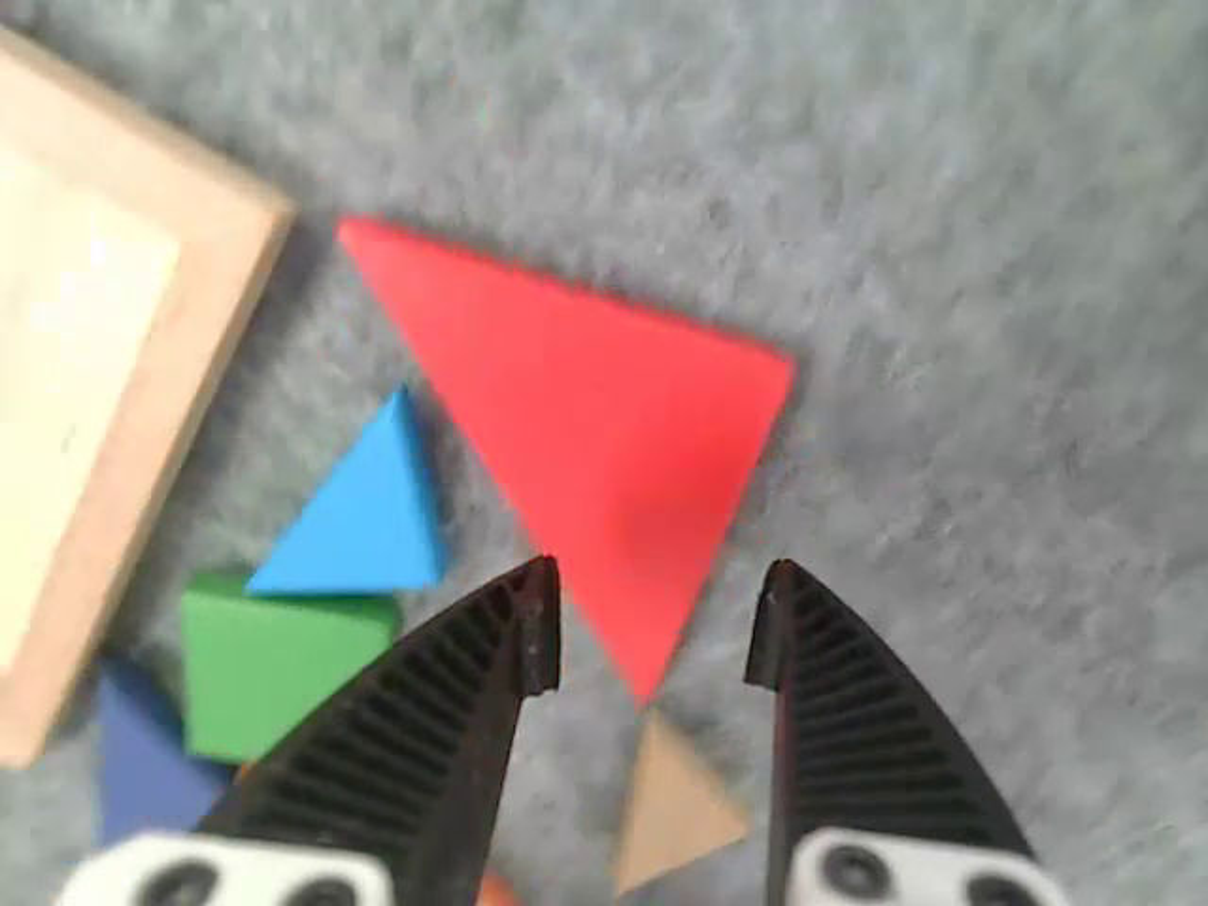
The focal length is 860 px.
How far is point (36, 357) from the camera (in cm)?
13.4
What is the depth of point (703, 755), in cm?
17.2
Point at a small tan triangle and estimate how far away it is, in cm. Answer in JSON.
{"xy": [671, 810], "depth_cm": 16.7}
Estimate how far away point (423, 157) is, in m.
0.12
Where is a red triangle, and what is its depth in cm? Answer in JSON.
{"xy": [587, 425], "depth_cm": 13.4}
